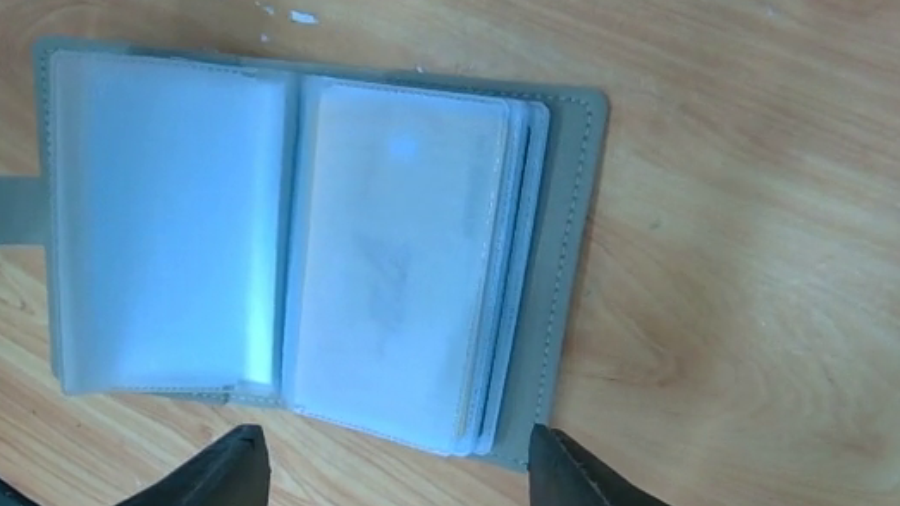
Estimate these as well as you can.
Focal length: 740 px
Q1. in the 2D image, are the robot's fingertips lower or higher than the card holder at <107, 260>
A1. Lower.

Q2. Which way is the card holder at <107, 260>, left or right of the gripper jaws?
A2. Left.

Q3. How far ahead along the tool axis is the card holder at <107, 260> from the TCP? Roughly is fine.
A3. 66 mm.

